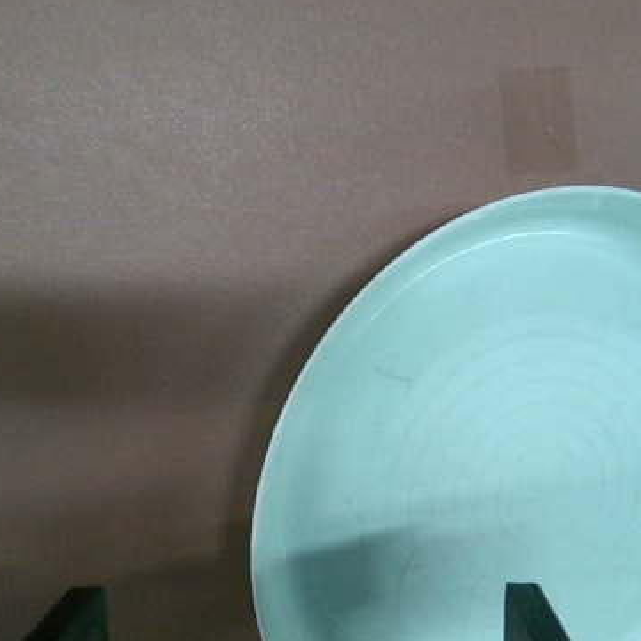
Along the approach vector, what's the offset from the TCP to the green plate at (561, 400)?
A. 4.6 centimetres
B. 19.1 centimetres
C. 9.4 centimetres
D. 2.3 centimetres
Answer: A.
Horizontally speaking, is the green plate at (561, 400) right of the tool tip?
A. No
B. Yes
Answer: B.
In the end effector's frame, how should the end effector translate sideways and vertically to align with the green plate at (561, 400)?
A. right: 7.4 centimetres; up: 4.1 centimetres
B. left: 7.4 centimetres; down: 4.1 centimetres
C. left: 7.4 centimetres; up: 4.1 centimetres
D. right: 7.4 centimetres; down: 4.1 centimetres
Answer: A.
